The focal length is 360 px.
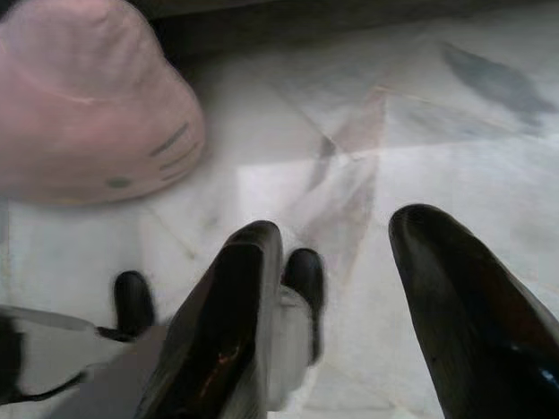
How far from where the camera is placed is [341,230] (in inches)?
24.52

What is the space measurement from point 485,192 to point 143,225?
591 mm

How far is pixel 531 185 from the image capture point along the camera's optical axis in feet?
1.97

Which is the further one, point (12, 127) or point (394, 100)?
point (394, 100)

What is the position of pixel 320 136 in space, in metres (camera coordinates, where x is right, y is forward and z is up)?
(0.070, 0.633, 0.128)

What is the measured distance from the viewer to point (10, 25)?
13.13 inches

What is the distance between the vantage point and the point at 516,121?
23.69 inches

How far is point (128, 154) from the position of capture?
51.3 centimetres

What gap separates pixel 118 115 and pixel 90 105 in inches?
1.39

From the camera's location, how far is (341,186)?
62.6 centimetres

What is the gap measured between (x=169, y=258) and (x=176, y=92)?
29.2 centimetres

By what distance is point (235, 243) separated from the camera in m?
0.08

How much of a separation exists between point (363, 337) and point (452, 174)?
315 millimetres

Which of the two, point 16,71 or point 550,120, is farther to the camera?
point 550,120

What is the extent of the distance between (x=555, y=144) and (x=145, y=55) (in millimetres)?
643

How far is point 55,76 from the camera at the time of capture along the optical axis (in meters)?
0.38

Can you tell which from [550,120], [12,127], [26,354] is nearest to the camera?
[26,354]

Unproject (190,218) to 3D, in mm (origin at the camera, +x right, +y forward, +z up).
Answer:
(-159, 642, -16)

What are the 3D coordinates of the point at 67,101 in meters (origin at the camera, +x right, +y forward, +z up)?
(-0.237, 0.402, 0.121)

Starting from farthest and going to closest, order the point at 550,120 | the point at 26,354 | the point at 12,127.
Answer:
the point at 550,120 > the point at 12,127 > the point at 26,354

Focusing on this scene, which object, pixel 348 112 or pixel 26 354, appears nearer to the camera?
pixel 26 354

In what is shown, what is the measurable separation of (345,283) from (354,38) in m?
0.44

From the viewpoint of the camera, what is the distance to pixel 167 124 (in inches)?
20.35
